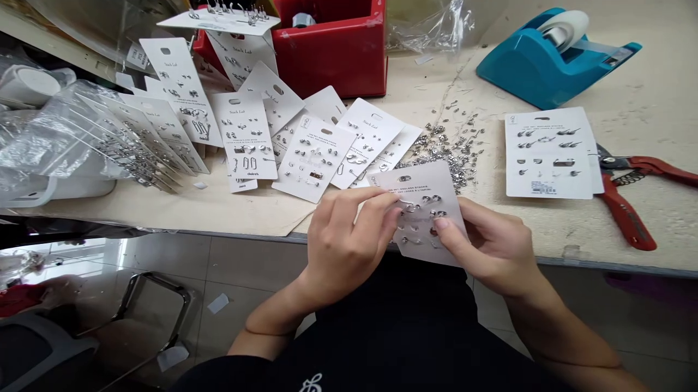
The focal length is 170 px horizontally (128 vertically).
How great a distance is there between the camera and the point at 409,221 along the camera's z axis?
0.169 metres

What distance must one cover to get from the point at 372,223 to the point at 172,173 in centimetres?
36.4

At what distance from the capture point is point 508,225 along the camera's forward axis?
0.382ft

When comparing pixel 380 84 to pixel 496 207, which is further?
pixel 380 84

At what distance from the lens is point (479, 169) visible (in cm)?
21.7

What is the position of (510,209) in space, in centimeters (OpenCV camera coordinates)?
(19.2, 2.2, 21.1)

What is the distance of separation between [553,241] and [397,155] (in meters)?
0.227

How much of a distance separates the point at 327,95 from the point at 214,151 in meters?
0.217

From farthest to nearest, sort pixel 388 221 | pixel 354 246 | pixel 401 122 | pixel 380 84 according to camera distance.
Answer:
pixel 380 84
pixel 401 122
pixel 388 221
pixel 354 246

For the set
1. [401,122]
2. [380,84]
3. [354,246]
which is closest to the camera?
[354,246]

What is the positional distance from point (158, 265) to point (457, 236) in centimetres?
204.0

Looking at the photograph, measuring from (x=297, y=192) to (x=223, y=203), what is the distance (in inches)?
5.43

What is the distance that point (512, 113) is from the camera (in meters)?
0.205

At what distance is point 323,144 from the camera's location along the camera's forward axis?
21.6 cm

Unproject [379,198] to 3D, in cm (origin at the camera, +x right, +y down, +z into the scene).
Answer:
(1.9, 0.3, 12.5)

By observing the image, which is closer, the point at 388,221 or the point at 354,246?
the point at 354,246

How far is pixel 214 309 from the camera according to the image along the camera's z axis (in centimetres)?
117.9

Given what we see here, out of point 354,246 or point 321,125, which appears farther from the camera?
point 321,125

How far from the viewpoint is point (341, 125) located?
8.28 inches

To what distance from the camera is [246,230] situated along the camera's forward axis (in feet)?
0.883

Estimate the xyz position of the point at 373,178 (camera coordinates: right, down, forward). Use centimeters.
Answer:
(1.9, -2.2, 16.4)

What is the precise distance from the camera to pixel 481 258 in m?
0.122

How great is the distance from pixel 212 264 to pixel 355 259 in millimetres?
1564
